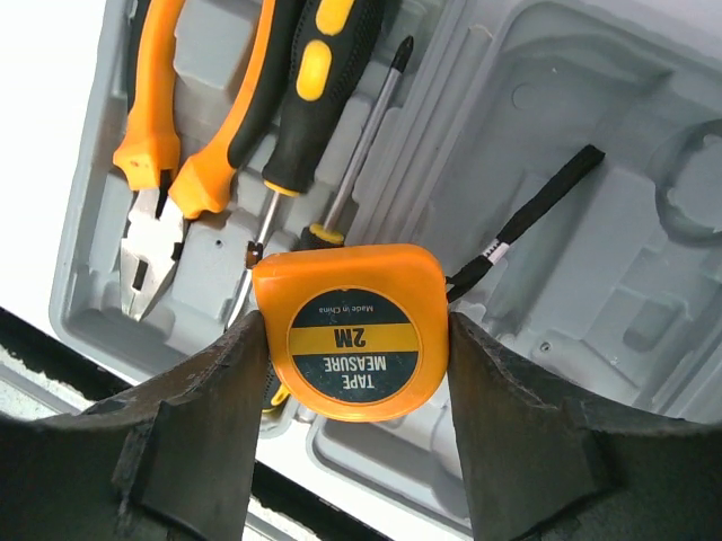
Query: How far is the point at column 382, row 321 from where the picture was taken? Reply in plain English.
Result: The point at column 382, row 321 sits 13.1cm from the camera.
Query: So how far is the point at column 382, row 321 from the point at column 659, row 393? Reply in plain English.
Result: Straight-line distance, the point at column 382, row 321 to the point at column 659, row 393: 12.0cm.
Query: How far off is the point at column 262, row 399 from the point at column 203, row 434? Reply in plain English.
Result: A straight line from the point at column 203, row 434 to the point at column 262, row 399 would be 5.0cm long.
Query: Measure the straight-line distance from the point at column 43, row 47 to the point at column 426, row 154. Reply in plain English.
Result: The vector from the point at column 43, row 47 to the point at column 426, row 154 has a length of 17.1cm.
Query: Is the camera more than 11cm away from the point at column 203, row 434?
Result: nope
Query: For this image, determine the depth of the point at column 262, row 399. Reply in plain English.
Result: The point at column 262, row 399 sits 13.3cm from the camera.
Query: At what distance from the camera does the point at column 482, row 514 appear? Reply in plain English.
Result: The point at column 482, row 514 lies at roughly 10.8cm from the camera.
Query: camera to the point at column 43, row 47 distance pls
Reply in plain English.
Result: The z-distance from the camera to the point at column 43, row 47 is 18.6cm.
